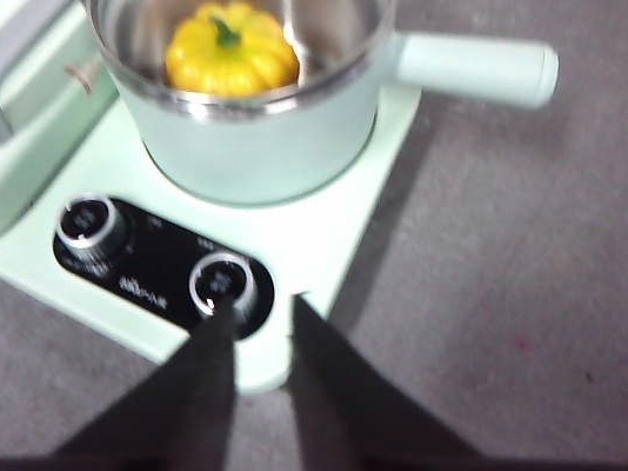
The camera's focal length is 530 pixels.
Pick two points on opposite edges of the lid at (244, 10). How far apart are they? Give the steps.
True size ≈ 15.2 cm
Edge pixels: (89, 10), (393, 10)
Size in pixels = 393 - 89 = 304 px
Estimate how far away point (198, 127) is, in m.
0.247
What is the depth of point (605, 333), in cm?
30.9
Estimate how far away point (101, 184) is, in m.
0.324
